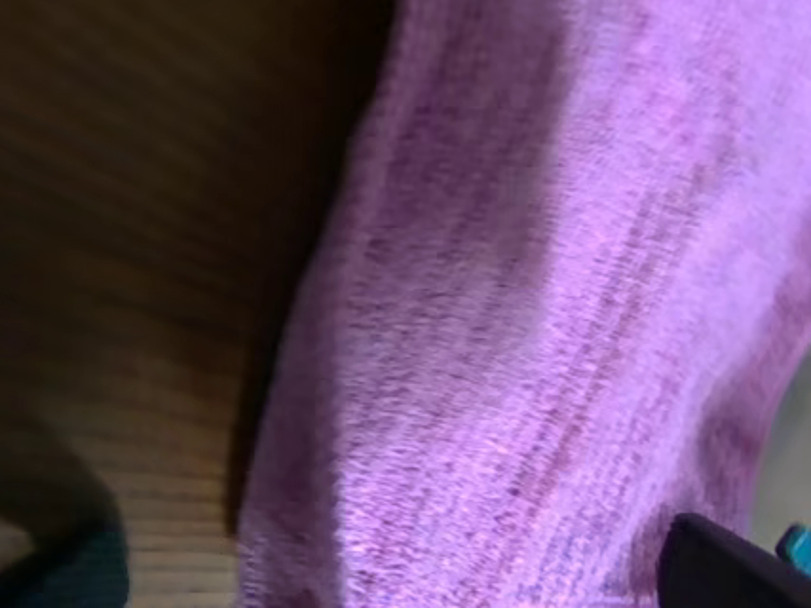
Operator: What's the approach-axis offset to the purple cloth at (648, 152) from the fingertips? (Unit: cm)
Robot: Roughly 9.2 cm.
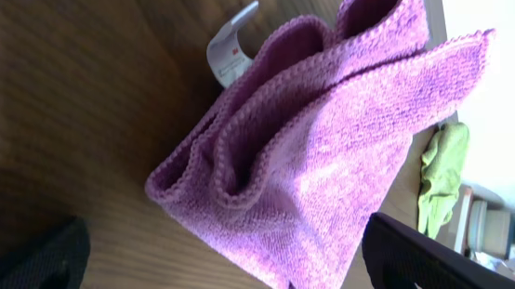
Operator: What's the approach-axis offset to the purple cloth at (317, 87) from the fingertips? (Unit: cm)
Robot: Roughly 3.1 cm.
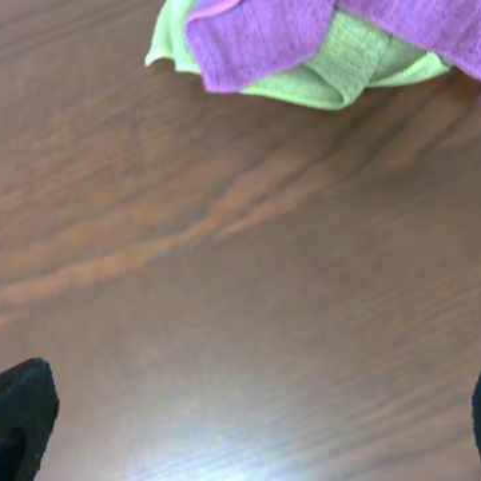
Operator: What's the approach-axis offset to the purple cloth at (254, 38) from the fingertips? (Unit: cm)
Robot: Roughly 24.6 cm.
